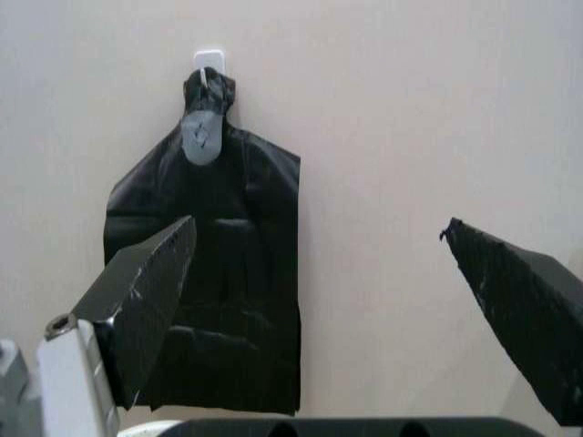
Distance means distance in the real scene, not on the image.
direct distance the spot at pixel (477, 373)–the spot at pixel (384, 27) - 44.1 cm
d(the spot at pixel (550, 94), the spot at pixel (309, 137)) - 34.9 cm
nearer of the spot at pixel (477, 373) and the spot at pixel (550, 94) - the spot at pixel (550, 94)
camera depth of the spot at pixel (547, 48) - 41.3 cm
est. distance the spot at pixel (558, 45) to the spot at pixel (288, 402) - 55.2 cm
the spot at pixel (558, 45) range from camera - 41.1 cm
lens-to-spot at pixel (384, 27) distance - 43.1 cm
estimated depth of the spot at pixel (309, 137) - 46.3 cm
